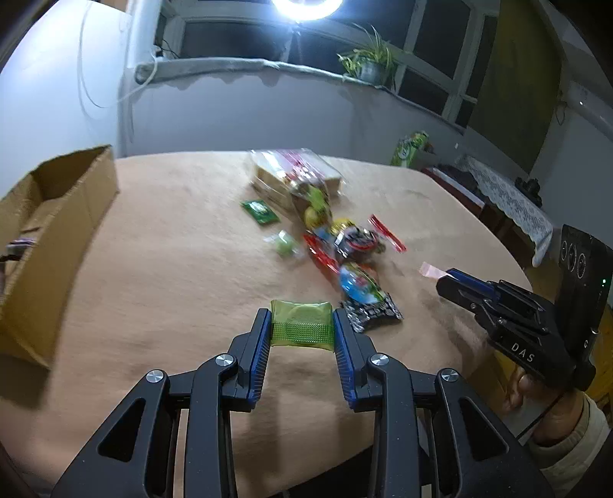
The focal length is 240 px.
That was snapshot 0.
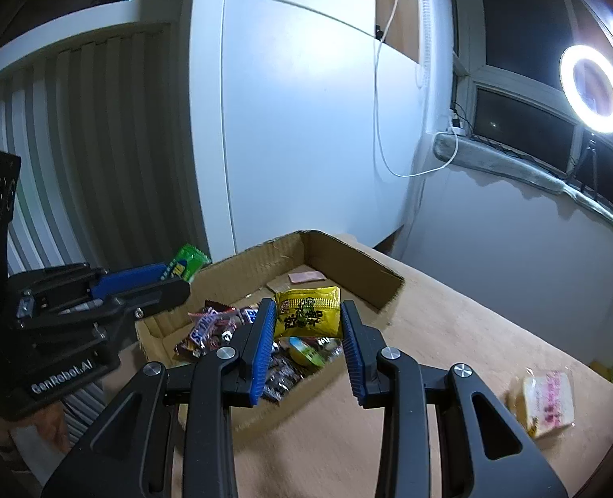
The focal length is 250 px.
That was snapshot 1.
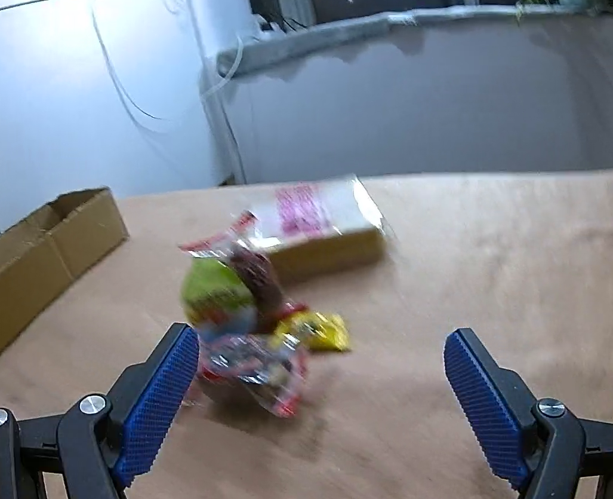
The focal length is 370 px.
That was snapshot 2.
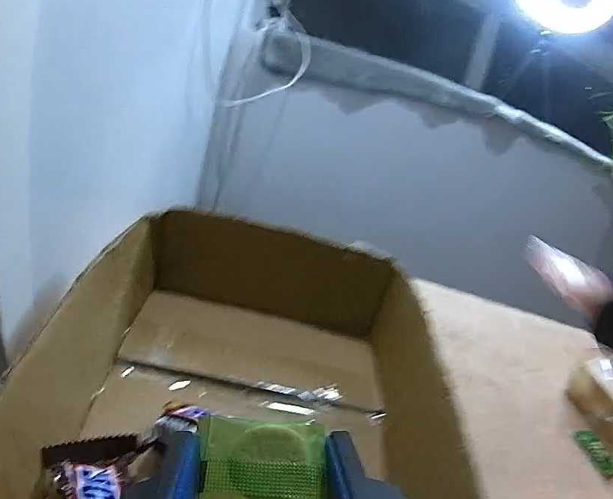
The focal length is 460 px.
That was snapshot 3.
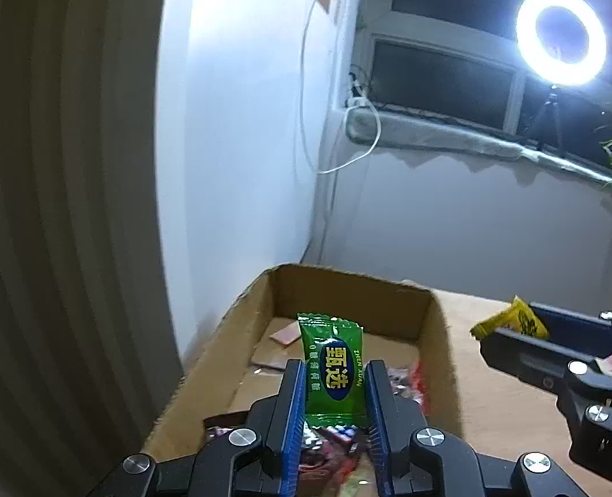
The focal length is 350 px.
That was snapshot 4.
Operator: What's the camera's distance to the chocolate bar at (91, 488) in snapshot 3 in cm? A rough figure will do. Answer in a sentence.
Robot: That's 14 cm.
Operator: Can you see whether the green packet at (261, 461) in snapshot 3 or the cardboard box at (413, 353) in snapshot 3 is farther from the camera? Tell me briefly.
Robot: The cardboard box, I'd say.
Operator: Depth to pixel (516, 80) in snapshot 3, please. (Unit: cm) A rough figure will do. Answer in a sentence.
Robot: I'd estimate 82 cm.
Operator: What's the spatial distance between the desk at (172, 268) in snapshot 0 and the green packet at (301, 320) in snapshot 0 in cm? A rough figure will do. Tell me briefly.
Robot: Looks like 12 cm.
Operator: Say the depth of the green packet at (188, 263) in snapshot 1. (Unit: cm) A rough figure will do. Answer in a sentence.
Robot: Its depth is about 15 cm.
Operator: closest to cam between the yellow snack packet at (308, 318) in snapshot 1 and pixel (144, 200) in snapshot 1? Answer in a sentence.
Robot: The closer one is the yellow snack packet at (308, 318) in snapshot 1.
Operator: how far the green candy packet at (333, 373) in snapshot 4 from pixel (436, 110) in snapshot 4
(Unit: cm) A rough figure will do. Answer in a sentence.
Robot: I get 158 cm.
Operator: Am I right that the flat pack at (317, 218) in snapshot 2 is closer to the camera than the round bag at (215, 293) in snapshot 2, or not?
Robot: No
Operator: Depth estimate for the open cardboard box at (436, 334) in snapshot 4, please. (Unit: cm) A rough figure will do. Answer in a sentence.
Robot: The depth is 29 cm.
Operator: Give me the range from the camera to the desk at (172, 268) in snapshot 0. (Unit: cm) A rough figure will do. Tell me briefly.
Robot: 17 cm.
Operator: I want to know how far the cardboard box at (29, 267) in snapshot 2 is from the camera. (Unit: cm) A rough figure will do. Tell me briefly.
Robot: About 29 cm.
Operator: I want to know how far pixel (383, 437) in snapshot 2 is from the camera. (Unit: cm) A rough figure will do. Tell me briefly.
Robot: Approximately 15 cm.
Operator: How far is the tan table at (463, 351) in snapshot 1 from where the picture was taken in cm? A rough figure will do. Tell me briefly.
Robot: Approximately 24 cm.
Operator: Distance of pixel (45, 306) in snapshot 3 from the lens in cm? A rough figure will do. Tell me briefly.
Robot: About 21 cm from the camera.
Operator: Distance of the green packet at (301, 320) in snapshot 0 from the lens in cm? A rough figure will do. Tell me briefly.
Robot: Close to 11 cm.
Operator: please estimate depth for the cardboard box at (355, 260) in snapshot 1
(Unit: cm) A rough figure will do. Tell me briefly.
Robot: Close to 31 cm.
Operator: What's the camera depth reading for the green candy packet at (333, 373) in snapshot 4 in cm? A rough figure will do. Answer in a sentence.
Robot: Its depth is about 12 cm.
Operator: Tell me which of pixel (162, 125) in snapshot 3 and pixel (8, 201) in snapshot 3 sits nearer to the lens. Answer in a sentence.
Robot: Pixel (8, 201) in snapshot 3 is nearer the lens.
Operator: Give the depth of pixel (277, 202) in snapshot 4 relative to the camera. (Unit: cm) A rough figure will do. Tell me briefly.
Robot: Maybe 50 cm.
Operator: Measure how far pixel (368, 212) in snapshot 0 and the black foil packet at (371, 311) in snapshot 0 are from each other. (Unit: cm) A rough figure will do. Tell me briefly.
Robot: Somewhere around 18 cm.
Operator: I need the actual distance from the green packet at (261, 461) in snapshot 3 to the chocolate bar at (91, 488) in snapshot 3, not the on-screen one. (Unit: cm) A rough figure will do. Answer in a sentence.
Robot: My estimate is 8 cm.
